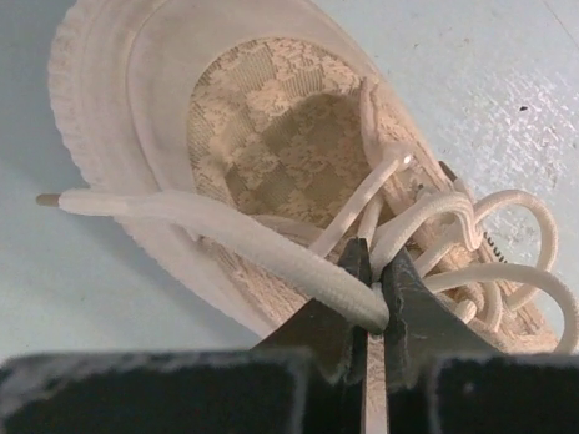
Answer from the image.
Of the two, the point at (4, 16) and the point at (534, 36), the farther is the point at (534, 36).
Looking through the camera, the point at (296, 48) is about one hundred fifty-eight millimetres away.
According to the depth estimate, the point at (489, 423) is thirty millimetres from the camera.
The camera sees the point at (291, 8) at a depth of one hundred fifty-eight millimetres.
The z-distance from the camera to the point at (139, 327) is one hundred ninety-seven millimetres.
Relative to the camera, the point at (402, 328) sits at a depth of eighty-five millimetres.
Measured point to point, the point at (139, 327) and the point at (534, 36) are two hundred thirty-six millimetres apart.
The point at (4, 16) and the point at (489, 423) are one hundred eighty-five millimetres apart.
